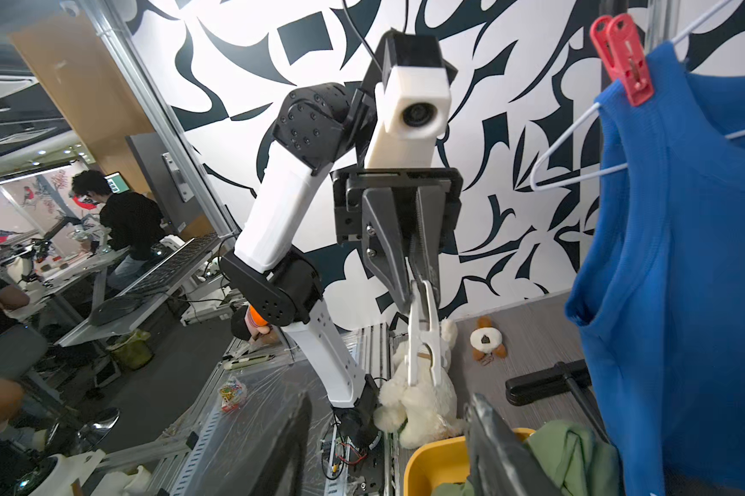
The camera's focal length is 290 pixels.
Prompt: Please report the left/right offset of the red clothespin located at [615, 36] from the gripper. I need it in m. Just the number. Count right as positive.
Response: +0.133

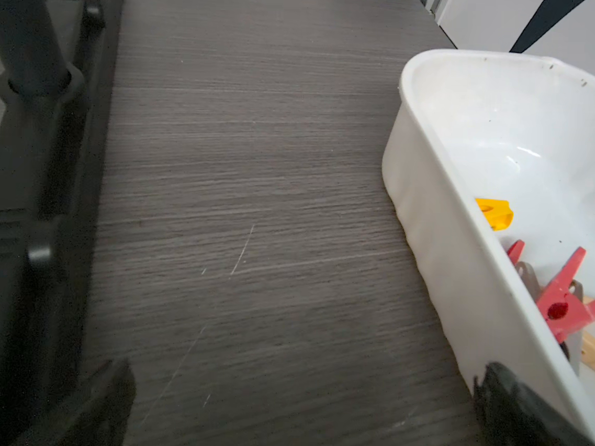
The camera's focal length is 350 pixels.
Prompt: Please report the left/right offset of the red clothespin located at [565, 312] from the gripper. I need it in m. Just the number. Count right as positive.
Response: +0.115

